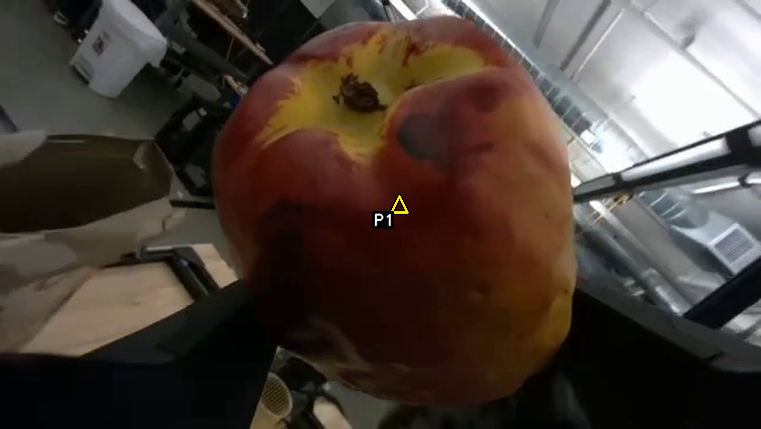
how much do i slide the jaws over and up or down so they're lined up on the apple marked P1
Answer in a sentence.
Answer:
Before approaching the apple marked P1, the arm must first move 0.7 centimetres to the left and 3.6 centimetres up.
